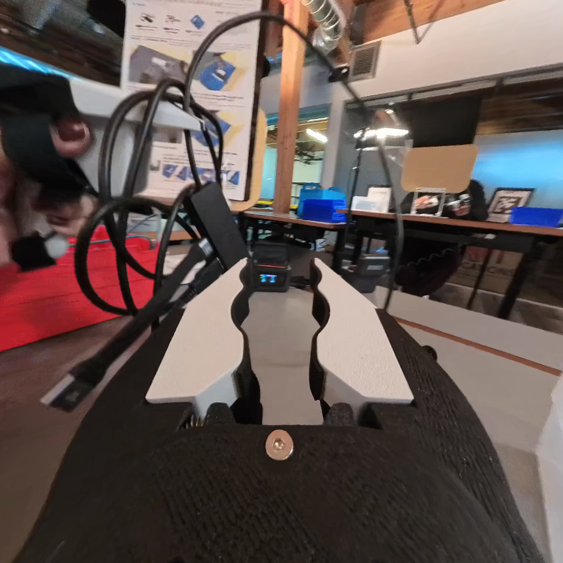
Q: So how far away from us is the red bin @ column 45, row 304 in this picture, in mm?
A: approx. 259 millimeters
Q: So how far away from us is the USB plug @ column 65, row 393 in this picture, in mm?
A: approx. 112 millimeters
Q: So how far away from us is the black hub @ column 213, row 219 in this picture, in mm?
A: approx. 157 millimeters
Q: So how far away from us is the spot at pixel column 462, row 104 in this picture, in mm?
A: approx. 1102 millimeters
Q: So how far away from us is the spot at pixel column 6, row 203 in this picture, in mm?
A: approx. 152 millimeters
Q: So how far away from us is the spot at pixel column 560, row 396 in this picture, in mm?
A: approx. 168 millimeters
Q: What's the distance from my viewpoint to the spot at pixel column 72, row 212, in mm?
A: approx. 164 millimeters
